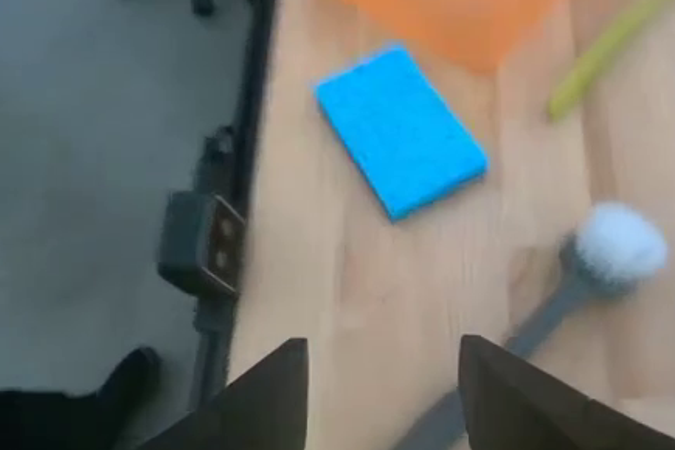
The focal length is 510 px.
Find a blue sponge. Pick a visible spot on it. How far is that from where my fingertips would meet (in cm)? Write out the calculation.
Where the fingertips would meet: at (389, 357), depth ≈ 10.9 cm
Blue sponge: at (418, 154), depth ≈ 28.6 cm
Ahead = object depth - fingertip depth = 28.6 - 10.9 = 17.7 cm
Right of the fingertips ≈ 3.4 cm
Down from the fingertips ≈ -8.5 cm
Straight-line distance = √(ahead² + right² + down²) = √(17.7² + 3.4² + (-8.5)²) = 19.9 cm
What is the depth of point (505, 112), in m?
0.304
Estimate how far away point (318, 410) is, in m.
0.262
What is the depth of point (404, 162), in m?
0.286
